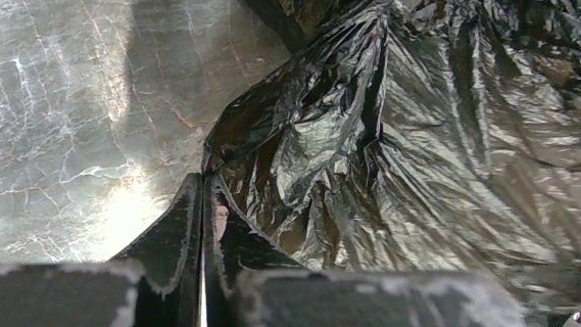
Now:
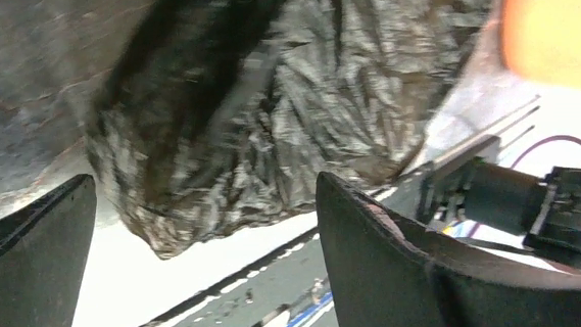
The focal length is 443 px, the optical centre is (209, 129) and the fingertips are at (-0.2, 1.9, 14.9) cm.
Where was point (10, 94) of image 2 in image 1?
[192, 115]
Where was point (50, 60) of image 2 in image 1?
[225, 92]
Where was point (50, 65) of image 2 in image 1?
[225, 96]
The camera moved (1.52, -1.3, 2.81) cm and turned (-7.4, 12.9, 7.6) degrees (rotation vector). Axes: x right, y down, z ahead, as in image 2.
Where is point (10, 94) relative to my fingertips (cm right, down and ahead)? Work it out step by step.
In image 1: (192, 115)
Lens distortion: small
Corrected for the turn = (192, 115) rotated by (7.4, -12.9, -7.6) degrees = (83, 65)
Disparity in x = 83 - 10 = 73 px
Pixels from centre = 83 - 209 = -126 px
Depth = (focal length * move right - pixels from centre * move ahead) / disparity = (443 * 1.52 - (-126) * 2.81) / 73 = (673.36 - (-354.06)) / 73 = 1027.42 / 73 = 14.1 cm
Right of the camera = (x - centre x) * depth / focal length = (10 - 209) * 14.1 / 443 = -6.3 cm
Down from the camera = (y - centre y) * depth / focal length = (94 - 129) * 14.1 / 443 = -1.1 cm
Offset = (right, down, depth) - fingertips = (-6.3, -1.1, 14.1) - (-0.2, 1.9, 14.9) = (-6.1, -3.0, -0.8) cm
Would closing now pinch that exact spot? no
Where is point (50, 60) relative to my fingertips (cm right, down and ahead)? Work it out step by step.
In image 1: (225, 92)
Lens distortion: small
Corrected for the turn = (225, 92) rotated by (7.4, -12.9, -7.6) degrees = (114, 37)
Disparity in x = 114 - 50 = 64 px
Pixels from centre = 114 - 209 = -95 px
Depth = (focal length * move right - pixels from centre * move ahead) / disparity = (443 * 1.52 - (-95) * 2.81) / 64 = (673.36 - (-266.95)) / 64 = 940.31 / 64 = 14.7 cm
Right of the camera = (x - centre x) * depth / focal length = (50 - 209) * 14.7 / 443 = -5.3 cm
Down from the camera = (y - centre y) * depth / focal length = (60 - 129) * 14.7 / 443 = -2.3 cm
Offset = (right, down, depth) - fingertips = (-5.3, -2.3, 14.7) - (-0.2, 1.9, 14.9) = (-5.1, -4.2, -0.2) cm
Would closing now pinch that exact spot? no
